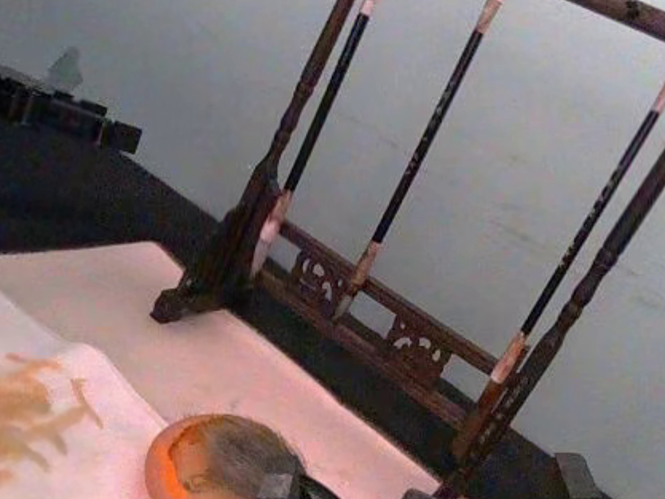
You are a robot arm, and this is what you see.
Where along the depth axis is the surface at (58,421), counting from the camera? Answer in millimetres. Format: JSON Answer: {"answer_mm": 356}
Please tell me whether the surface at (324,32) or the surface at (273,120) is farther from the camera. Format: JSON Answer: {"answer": "surface at (273,120)"}
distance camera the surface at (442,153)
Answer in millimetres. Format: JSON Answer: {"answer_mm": 599}
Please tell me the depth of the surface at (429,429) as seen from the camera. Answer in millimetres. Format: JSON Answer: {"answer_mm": 510}
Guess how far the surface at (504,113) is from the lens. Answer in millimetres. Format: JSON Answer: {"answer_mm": 563}
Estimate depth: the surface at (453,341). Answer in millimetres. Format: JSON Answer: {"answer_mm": 427}
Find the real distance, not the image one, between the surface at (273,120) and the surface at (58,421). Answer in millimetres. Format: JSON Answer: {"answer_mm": 428}
